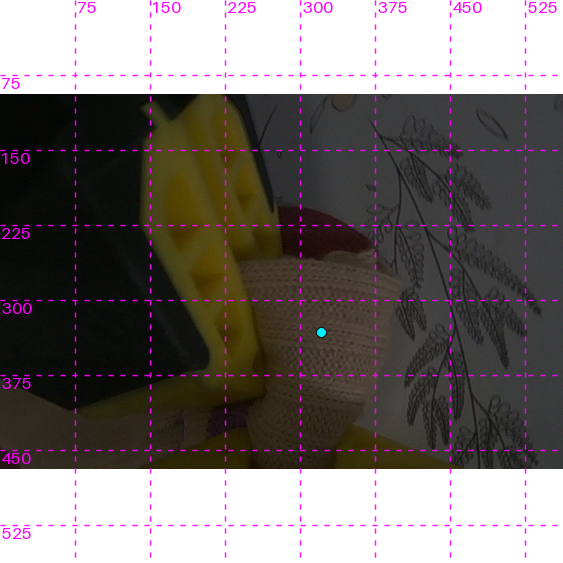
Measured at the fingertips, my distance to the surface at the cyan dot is 3.5 cm.
